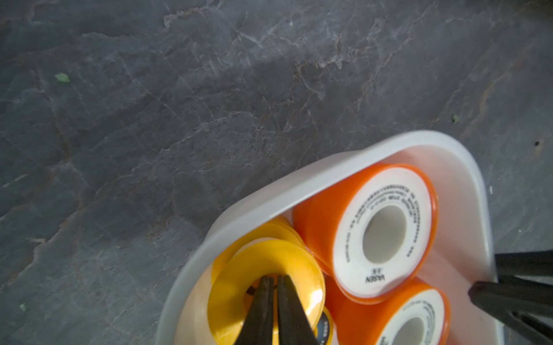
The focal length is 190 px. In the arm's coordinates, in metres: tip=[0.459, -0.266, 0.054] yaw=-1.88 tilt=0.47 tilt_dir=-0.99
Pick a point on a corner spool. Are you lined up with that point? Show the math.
Corner spool: at (233, 286)
Spot straight below the gripper: (274, 283)
Error right in the image ≈ -0.020 m
Error up in the image ≈ 0.004 m
Image right, in the arm's axes = (cos(yaw), sin(yaw)) = (cos(-1.88), sin(-1.88)) = (-0.304, -0.953)
Image up, in the arm's axes = (-sin(yaw), cos(yaw)) = (0.953, -0.304)
Move = error right × image right + error up × image up = -0.020 × (-0.304, -0.953) + 0.004 × (0.953, -0.304) = (0.010, 0.018) m
Goal = tip + move = (0.459, -0.266) + (0.010, 0.018) = (0.469, -0.248) m
Distance to move = √(0.010² + 0.018²) = 0.021 m
Lined up (within 0.02 m)? 0.021 ≥ 0.02, so no
